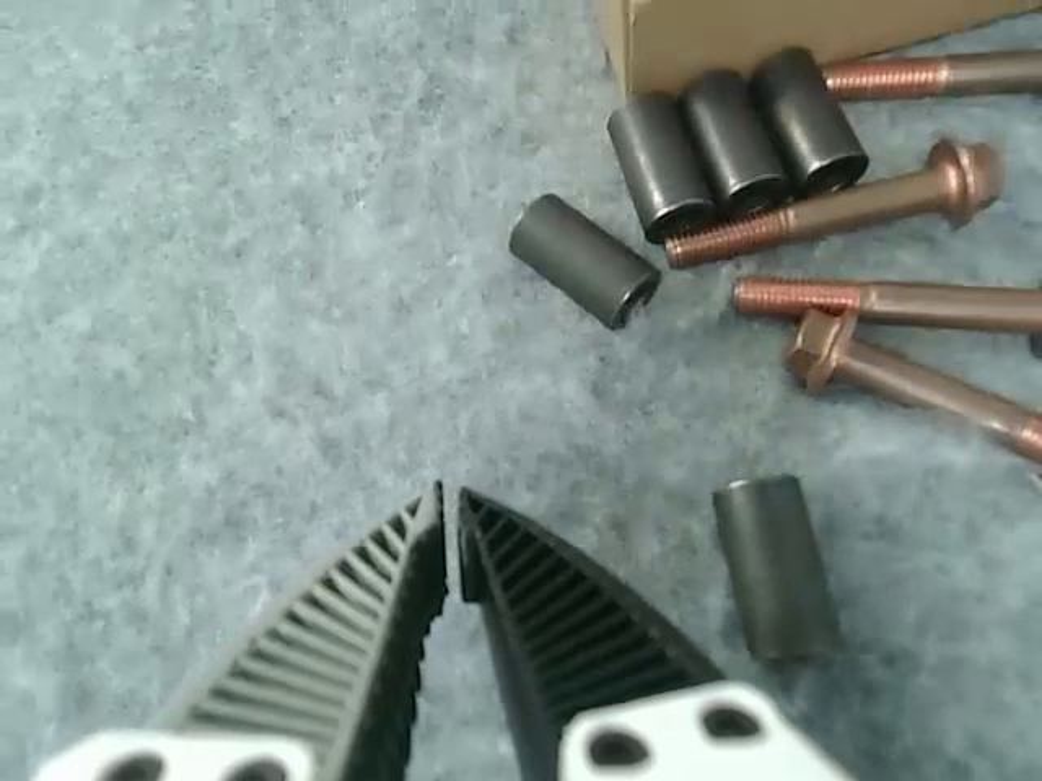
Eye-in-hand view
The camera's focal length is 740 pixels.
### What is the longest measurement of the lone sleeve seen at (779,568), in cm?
Roughly 3.3 cm

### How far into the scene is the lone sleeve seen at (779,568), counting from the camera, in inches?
Roughly 5.4 in

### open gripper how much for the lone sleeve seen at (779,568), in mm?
Roughly 17 mm

